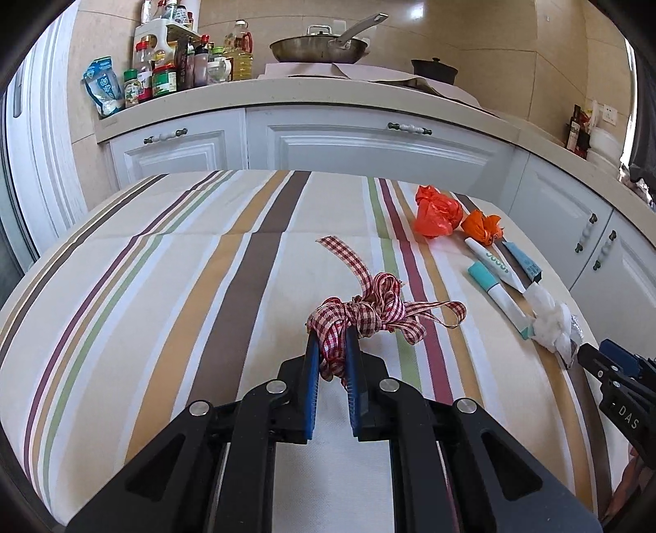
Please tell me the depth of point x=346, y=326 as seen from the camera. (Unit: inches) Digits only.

4.6

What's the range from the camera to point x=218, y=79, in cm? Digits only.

47.6

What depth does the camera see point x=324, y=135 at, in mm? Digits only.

528

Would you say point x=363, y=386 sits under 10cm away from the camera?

yes

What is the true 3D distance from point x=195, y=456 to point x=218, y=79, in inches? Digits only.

30.3

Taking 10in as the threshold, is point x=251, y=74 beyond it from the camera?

yes

